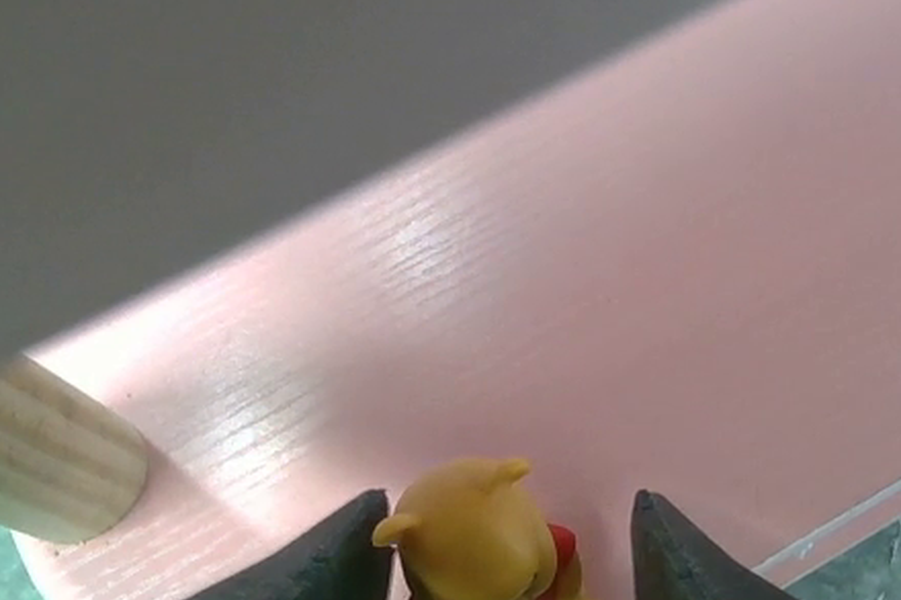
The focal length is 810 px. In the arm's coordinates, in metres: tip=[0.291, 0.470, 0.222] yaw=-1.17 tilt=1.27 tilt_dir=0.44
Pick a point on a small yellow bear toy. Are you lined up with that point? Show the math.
Small yellow bear toy: at (476, 553)
Where the gripper would land, going straight down: (507, 504)
Error right in the picture ≈ 0.001 m
Error up in the picture ≈ -0.016 m
Picture right, in the arm's axes = (cos(yaw), sin(yaw)) = (cos(-1.17), sin(-1.17)) = (0.390, -0.921)
Picture up, in the arm's axes = (-sin(yaw), cos(yaw)) = (0.921, 0.390)
Move = error right × picture right + error up × picture up = 0.001 × (0.390, -0.921) + (-0.016) × (0.921, 0.390) = (-0.014, -0.007) m
New position = tip + move = (0.291, 0.470) + (-0.014, -0.007) = (0.277, 0.463) m
Distance to move = √((-0.014)² + (-0.007)²) = 0.016 m
Lined up (within 0.02 m)? 0.016 < 0.02, so yes
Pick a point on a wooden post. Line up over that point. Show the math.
Wooden post: at (9, 455)
Where the gripper would land, going straight down: (507, 504)
Error right in the picture ≈ -0.084 m
Error up in the picture ≈ 0.004 m
Picture right, in the arm's axes = (cos(yaw), sin(yaw)) = (cos(-1.17), sin(-1.17)) = (0.390, -0.921)
Picture up, in the arm's axes = (-sin(yaw), cos(yaw)) = (0.921, 0.390)
Move = error right × picture right + error up × picture up = -0.084 × (0.390, -0.921) + 0.004 × (0.921, 0.390) = (-0.029, 0.079) m
New position = tip + move = (0.291, 0.470) + (-0.029, 0.079) = (0.262, 0.549) m
Distance to move = √((-0.029)² + 0.079²) = 0.084 m
Lined up before moving (within 0.02 m)? 0.084 ≥ 0.02, so no
